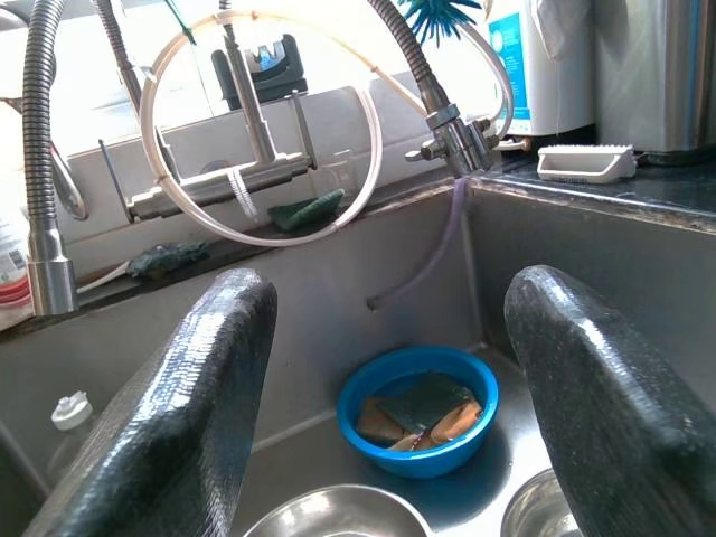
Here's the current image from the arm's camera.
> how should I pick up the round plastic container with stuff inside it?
grip the rim, keep it level
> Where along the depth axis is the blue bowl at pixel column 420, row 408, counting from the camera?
It's roughly 457 millimeters from the lens.
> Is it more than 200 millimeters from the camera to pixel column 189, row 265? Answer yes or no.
yes
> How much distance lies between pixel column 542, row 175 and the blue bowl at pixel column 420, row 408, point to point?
The distance is about 259 millimeters.
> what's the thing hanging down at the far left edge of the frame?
a flexible metal faucet hose
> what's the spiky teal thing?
It looks like the bristly head of a cleaning brush.
